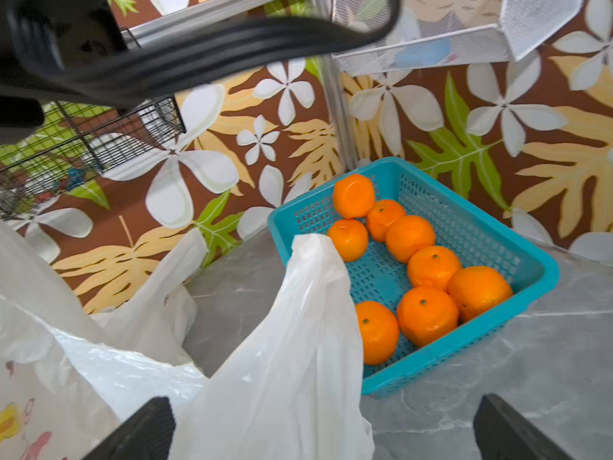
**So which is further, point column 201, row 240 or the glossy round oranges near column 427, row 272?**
Point column 201, row 240.

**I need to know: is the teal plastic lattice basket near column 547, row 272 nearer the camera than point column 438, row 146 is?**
yes

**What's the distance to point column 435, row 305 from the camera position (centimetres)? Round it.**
Point column 435, row 305 sits about 37 centimetres away.

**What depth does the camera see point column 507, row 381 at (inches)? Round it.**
13 inches or so.

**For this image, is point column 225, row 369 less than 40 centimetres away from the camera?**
yes

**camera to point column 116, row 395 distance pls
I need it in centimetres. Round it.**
Close to 17 centimetres.

